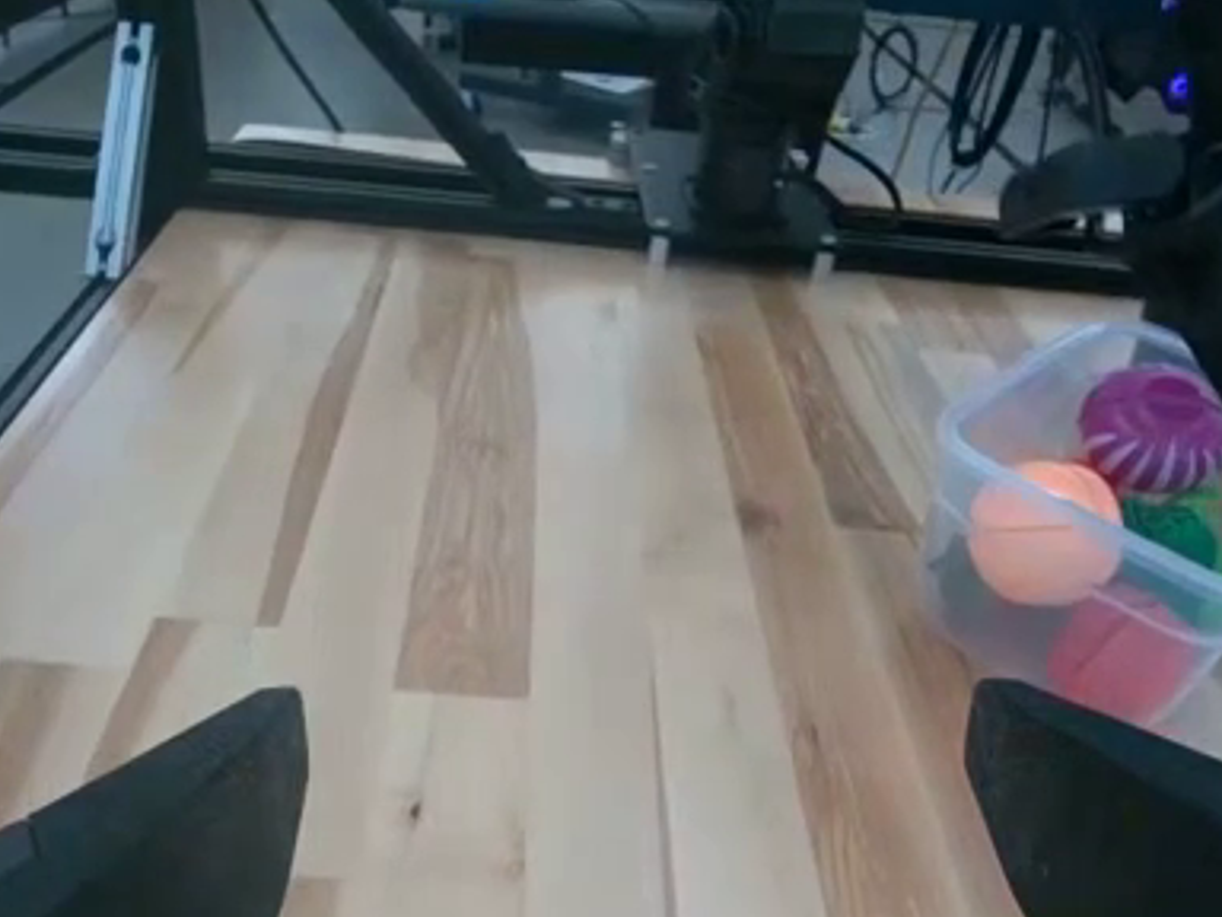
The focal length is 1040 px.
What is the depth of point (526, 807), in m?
0.316
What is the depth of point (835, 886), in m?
0.303
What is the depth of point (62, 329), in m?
0.517
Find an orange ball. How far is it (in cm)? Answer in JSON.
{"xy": [1042, 558], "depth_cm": 33.9}
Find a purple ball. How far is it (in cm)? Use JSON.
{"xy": [1156, 421], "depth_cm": 40.4}
